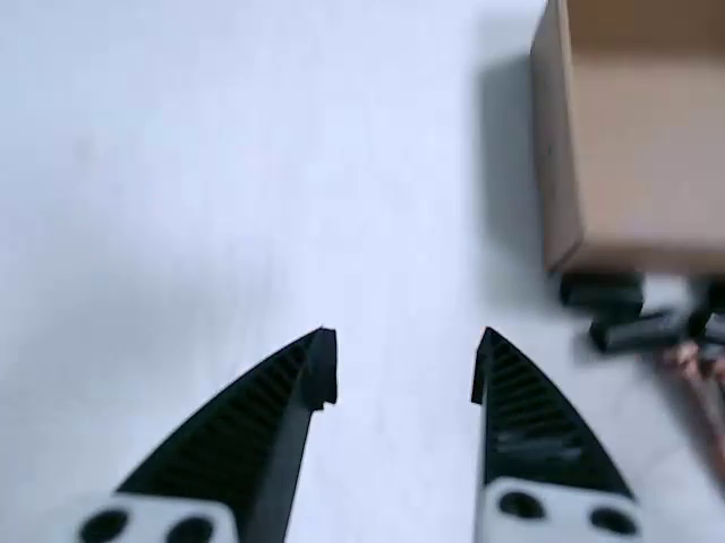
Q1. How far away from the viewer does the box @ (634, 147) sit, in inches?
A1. Approx. 11.8 inches

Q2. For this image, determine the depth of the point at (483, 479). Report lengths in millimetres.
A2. Approx. 81 millimetres

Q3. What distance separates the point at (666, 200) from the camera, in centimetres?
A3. Approx. 28.4 centimetres

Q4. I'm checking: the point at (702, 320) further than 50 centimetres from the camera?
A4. No

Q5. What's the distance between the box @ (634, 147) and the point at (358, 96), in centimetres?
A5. Approx. 16.6 centimetres

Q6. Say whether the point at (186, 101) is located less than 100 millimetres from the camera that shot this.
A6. No

